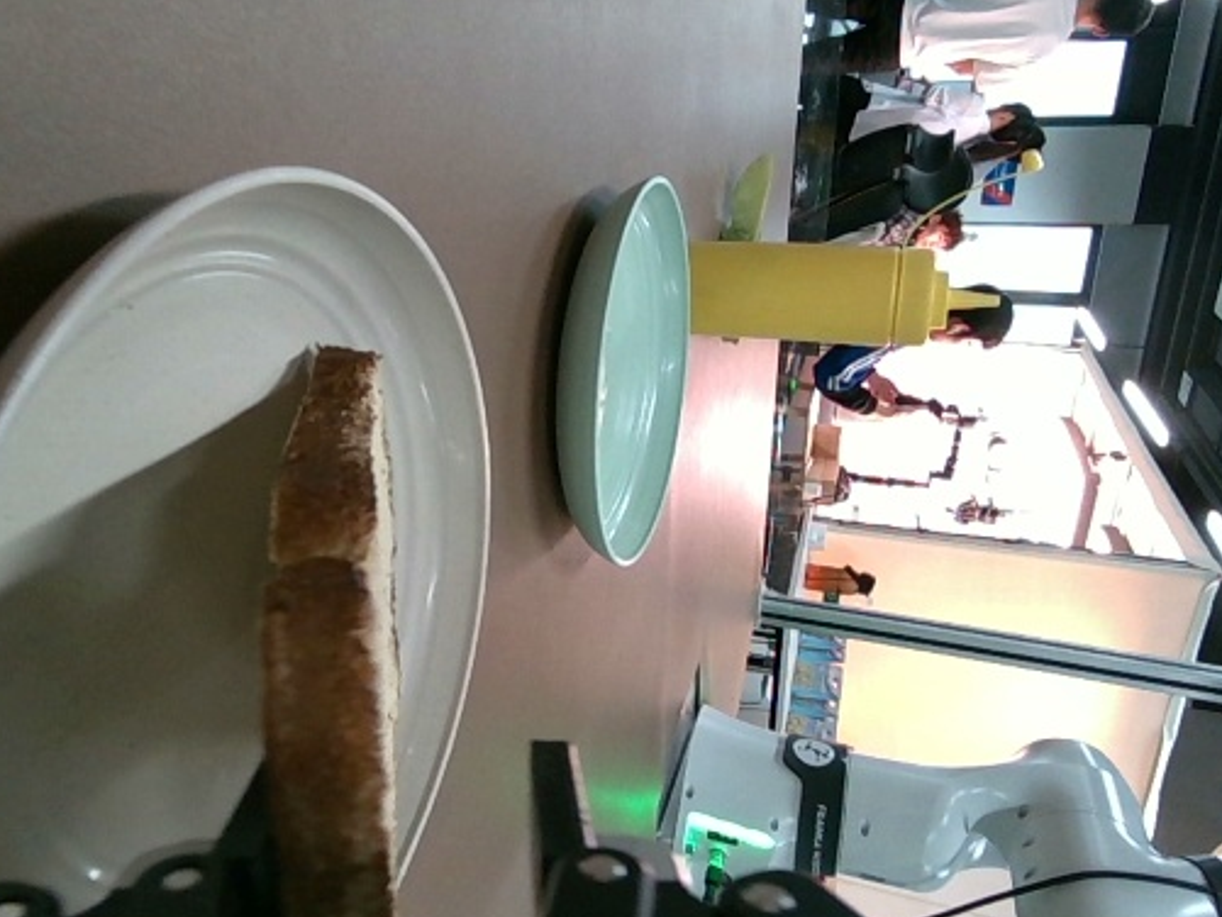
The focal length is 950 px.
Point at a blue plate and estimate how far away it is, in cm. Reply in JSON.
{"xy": [625, 493], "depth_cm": 56.1}
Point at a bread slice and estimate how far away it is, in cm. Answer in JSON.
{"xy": [332, 652], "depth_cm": 11.8}
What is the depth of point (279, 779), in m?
0.12
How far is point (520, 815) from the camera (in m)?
0.47
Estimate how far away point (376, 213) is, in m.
0.22
